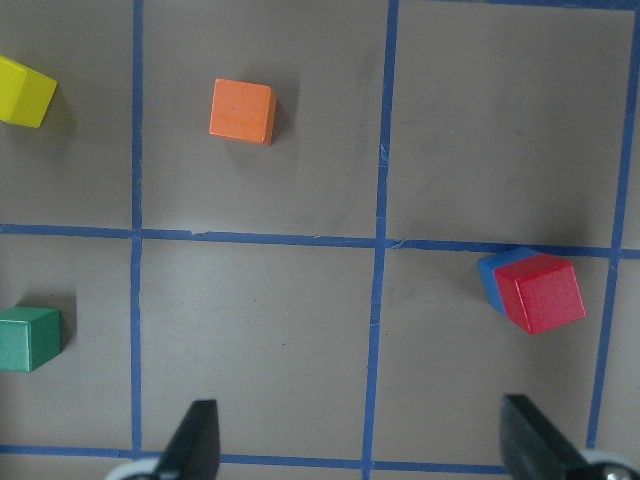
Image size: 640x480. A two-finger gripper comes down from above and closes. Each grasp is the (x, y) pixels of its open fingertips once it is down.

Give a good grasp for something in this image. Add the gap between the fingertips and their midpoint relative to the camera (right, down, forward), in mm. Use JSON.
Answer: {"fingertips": [[208, 109], [283, 122]], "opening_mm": 71, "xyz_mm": [-75, -113, 434]}

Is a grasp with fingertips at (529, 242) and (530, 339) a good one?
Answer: Yes

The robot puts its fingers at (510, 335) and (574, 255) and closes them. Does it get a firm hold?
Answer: Yes

